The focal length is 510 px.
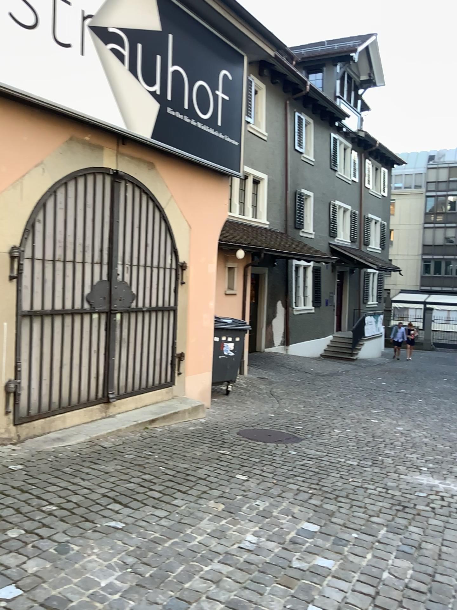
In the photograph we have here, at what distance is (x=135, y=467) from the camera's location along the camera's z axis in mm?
4062

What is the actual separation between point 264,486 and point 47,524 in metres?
1.67

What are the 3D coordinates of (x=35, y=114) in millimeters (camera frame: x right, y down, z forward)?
(-1718, -1645, 4535)

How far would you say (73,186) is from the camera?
498 cm

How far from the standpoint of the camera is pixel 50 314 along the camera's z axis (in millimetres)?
4828

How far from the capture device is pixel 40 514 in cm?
303

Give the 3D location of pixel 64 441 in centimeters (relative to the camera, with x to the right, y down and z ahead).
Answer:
(-148, 129, 459)

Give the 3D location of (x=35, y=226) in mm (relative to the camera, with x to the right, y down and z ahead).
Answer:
(-1758, -658, 4641)

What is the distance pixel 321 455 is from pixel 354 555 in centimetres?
199

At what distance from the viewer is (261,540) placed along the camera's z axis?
2973mm

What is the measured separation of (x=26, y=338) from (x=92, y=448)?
117 cm

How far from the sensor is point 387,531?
3277mm

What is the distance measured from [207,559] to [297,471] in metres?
1.81

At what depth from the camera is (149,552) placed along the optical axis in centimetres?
271

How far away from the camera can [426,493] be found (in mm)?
4023

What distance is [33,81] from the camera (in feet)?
13.9
